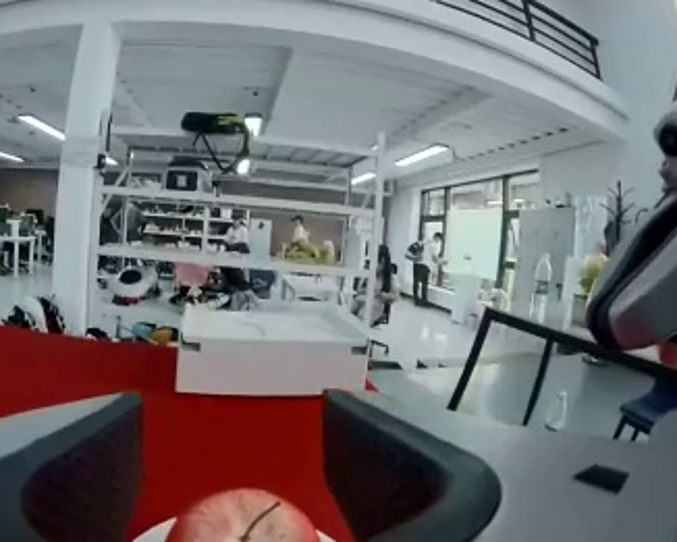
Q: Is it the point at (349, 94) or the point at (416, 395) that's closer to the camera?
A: The point at (416, 395)
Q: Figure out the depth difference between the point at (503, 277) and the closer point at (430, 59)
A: 11.0 feet
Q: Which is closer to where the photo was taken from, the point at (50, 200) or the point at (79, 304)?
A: The point at (79, 304)
